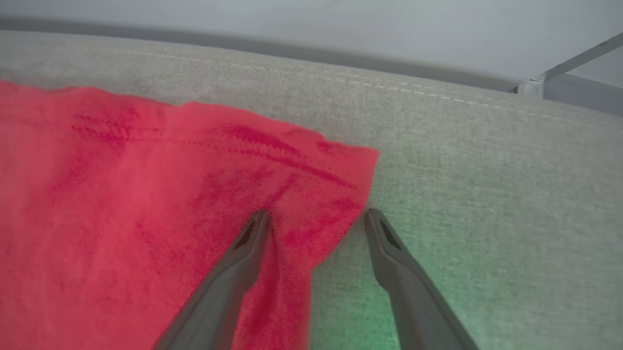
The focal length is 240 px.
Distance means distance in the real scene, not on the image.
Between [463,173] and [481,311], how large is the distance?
0.234ft

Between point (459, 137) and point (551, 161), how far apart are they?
0.184 feet

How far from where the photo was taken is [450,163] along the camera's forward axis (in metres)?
0.134

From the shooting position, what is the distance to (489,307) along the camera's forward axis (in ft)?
0.385

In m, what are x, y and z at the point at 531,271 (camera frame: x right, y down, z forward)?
(0.117, 0.052, 0.122)

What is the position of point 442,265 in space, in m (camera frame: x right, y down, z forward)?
(0.068, 0.047, 0.122)

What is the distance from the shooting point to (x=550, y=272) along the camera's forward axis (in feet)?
0.399

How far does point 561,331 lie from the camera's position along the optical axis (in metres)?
0.115

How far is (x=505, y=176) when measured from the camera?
0.436 feet

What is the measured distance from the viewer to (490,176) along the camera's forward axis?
133 mm

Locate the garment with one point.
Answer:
(122, 194)

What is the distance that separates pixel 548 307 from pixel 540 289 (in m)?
0.010

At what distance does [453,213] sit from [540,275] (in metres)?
0.057

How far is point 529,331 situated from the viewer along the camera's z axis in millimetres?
115

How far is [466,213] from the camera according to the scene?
0.128 metres
